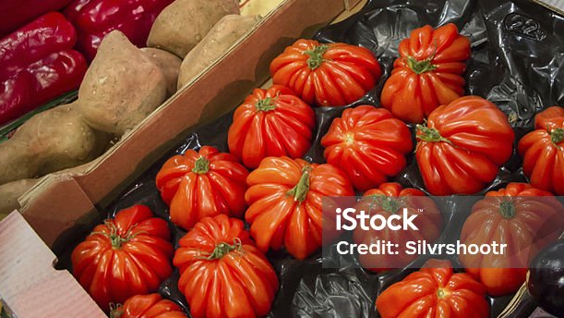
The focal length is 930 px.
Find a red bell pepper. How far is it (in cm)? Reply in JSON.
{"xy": [124, 3], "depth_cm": 110.6}
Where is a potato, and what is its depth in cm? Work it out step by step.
Position in the image: (120, 86)
Edge pixels: (108, 133), (130, 42)
Apparent span = sqrt((130 - 108)^2 + (133 - 42)^2) = 94 px
True span: about 9.6 cm
Distance from the camera = focal length * true span / apparent span = 930 * 9.6 / 94 = 95.0 cm
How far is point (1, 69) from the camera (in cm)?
104.1
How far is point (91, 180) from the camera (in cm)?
86.9
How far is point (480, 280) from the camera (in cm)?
76.7
